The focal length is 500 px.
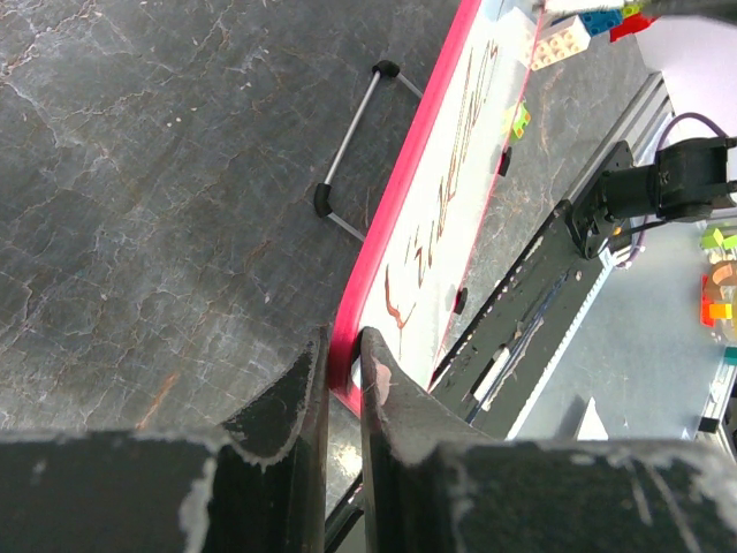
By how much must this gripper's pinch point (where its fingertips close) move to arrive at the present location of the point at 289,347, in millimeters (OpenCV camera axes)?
(-51, 33, 213)

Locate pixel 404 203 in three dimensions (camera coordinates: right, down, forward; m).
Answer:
(0.010, -0.022, 0.148)

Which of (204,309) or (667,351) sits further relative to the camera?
(667,351)

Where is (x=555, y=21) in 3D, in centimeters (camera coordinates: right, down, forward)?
(19.9, -27.2, 53.4)

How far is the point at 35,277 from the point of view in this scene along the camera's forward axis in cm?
26.3

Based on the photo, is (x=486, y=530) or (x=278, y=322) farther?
(x=278, y=322)

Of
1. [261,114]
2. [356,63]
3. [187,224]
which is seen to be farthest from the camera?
[356,63]

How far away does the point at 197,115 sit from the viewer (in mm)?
324

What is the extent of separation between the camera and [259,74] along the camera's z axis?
1.162 feet

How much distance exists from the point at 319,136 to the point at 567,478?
0.376m

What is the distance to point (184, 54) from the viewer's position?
0.320m

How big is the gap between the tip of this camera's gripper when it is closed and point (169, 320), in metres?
0.199

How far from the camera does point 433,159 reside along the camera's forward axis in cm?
17.1

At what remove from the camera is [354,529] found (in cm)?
38.2

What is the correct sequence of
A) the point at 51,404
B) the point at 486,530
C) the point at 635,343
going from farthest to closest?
the point at 635,343 > the point at 51,404 > the point at 486,530

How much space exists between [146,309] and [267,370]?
0.309 feet

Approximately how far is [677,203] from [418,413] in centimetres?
59.2

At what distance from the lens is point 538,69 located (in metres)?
0.578

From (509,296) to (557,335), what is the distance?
0.330 ft

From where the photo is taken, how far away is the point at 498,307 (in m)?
0.519

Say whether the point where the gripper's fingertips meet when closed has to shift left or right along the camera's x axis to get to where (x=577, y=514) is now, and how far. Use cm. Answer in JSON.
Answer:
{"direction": "right", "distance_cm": 2.0}

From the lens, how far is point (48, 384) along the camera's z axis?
266 millimetres

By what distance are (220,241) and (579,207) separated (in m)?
0.460

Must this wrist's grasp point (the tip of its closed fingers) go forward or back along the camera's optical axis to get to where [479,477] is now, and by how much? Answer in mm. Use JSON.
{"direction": "back", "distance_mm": 117}

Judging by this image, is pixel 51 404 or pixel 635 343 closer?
pixel 51 404

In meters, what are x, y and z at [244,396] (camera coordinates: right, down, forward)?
(-0.085, 0.083, 0.338)

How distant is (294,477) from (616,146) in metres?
0.762
